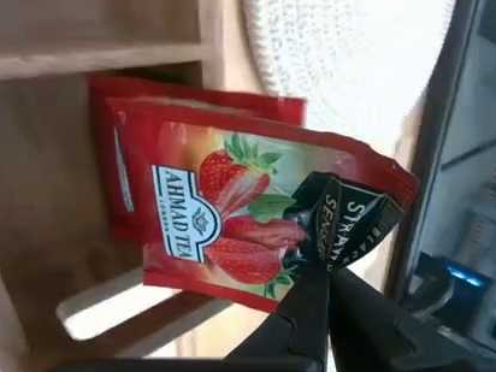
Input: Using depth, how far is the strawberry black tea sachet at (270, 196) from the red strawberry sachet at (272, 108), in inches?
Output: My estimate is 1.0 inches.
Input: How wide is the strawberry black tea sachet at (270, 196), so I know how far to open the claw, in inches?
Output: Close to 2.8 inches.
